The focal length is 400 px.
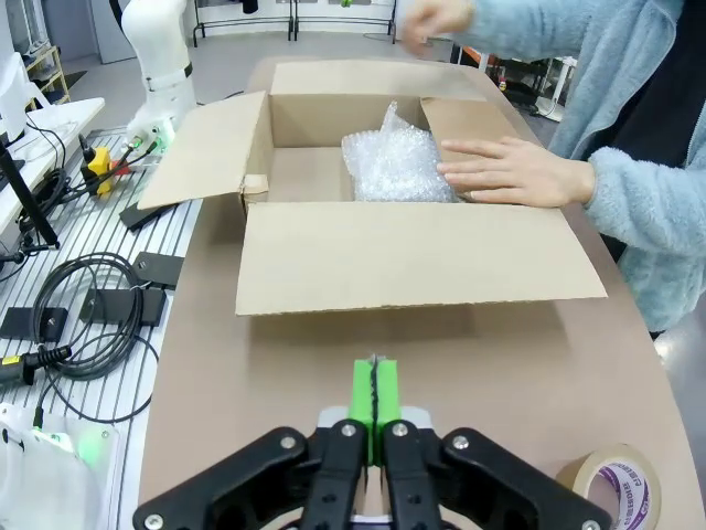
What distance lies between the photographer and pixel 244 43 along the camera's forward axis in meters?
3.282

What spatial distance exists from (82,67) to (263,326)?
4.645 meters

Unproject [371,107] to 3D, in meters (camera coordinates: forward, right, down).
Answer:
(0.560, 0.027, -0.252)

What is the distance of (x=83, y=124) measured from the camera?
0.830 meters

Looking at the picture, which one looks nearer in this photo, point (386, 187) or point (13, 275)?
point (386, 187)

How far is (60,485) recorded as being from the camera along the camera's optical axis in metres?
0.310

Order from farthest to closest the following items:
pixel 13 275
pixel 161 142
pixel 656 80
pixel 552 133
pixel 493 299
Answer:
pixel 552 133 → pixel 161 142 → pixel 13 275 → pixel 656 80 → pixel 493 299

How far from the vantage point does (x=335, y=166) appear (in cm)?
58.1

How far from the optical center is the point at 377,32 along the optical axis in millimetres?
3600

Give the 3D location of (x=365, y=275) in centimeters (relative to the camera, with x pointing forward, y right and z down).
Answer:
(32.1, 1.0, 0.1)

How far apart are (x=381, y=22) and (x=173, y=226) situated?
3.832 m

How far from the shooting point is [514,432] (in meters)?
0.339

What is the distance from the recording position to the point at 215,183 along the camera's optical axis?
1.247 ft

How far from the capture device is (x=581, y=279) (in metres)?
0.332

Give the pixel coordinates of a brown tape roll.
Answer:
(621, 488)

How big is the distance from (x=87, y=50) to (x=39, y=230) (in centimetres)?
464.1

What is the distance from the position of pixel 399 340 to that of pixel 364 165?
0.220m

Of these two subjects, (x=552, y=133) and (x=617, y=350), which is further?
(x=552, y=133)
